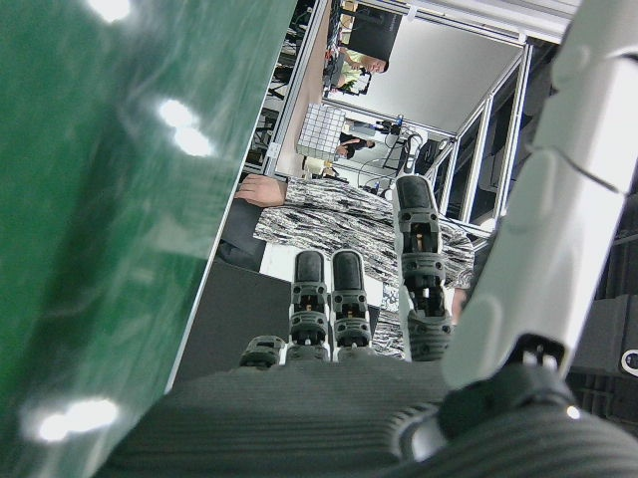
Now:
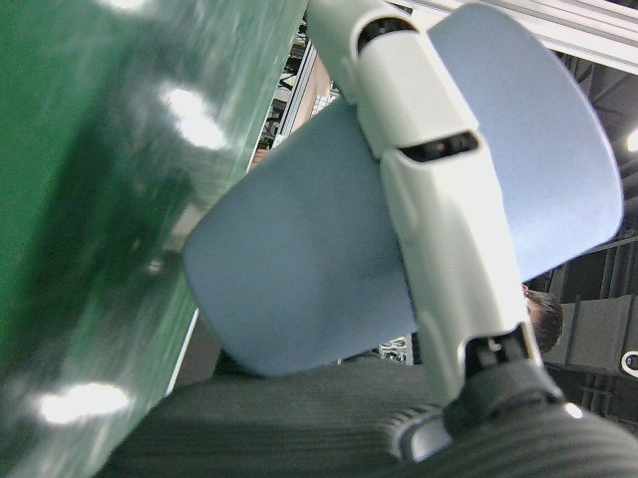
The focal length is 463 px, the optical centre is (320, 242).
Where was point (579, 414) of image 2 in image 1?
on the gripper
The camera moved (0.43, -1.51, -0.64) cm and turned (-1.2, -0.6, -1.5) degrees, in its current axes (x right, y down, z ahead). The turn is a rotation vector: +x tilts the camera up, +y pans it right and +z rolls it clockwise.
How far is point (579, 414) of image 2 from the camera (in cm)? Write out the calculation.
In image 1: it moves with the camera, so can't triangulate
Depth by eye ≈ 6.2 cm
